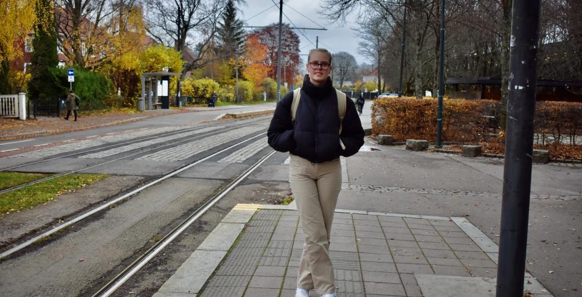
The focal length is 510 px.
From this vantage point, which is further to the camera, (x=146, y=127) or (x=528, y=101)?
(x=146, y=127)

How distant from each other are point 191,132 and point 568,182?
14.5 meters

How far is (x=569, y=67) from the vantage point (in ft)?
106

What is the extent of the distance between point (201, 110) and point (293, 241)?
39242mm

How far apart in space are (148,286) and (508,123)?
10.4 feet

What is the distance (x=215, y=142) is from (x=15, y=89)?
1856 centimetres

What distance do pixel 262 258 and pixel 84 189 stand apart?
15.9 ft

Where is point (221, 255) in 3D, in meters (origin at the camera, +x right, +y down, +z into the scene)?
(-0.67, 1.03, 4.94)

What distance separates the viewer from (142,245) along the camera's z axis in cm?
568

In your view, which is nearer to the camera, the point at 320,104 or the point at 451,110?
the point at 320,104

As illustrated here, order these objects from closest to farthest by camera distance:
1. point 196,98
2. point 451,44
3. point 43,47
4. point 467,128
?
1. point 467,128
2. point 43,47
3. point 451,44
4. point 196,98

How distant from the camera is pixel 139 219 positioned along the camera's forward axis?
6.76 m

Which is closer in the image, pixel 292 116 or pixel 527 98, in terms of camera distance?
pixel 527 98

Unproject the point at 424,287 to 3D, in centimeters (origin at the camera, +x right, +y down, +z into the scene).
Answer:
(108, 113, 418)

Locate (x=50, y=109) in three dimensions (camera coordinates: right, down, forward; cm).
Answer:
(-1320, -214, 2820)

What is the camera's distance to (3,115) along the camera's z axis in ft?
82.7

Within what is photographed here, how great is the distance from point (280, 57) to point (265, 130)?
1250 centimetres

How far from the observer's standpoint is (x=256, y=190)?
29.6 ft

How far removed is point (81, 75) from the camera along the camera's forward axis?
3152cm

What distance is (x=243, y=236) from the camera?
5676 millimetres

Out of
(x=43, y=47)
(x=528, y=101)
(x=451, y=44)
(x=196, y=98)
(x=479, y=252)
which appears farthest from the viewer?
(x=196, y=98)

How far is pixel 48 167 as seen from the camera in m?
10.8

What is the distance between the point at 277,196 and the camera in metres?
8.59
